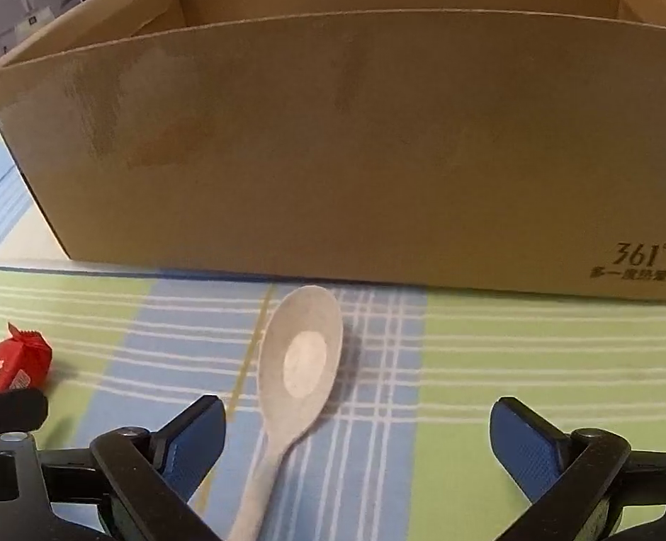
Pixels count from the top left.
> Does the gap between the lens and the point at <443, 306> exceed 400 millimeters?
no
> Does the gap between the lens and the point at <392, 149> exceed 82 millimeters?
yes
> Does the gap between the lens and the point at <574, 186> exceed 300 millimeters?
no
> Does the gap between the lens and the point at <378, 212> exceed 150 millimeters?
yes
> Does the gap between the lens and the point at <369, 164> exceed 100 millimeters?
yes
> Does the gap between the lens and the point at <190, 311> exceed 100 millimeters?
yes
